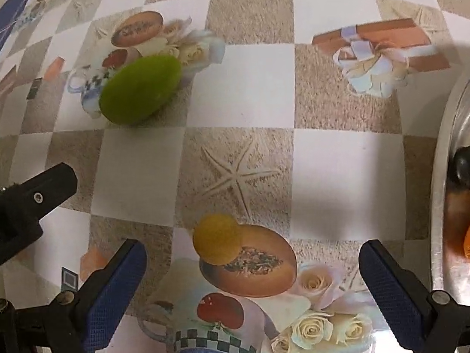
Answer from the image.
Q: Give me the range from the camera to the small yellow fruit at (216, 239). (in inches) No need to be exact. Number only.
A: 5
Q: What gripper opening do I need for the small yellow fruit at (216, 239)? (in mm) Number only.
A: 24
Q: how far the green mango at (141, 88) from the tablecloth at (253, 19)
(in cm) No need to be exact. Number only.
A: 9
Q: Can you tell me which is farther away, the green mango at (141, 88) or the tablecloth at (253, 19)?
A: tablecloth
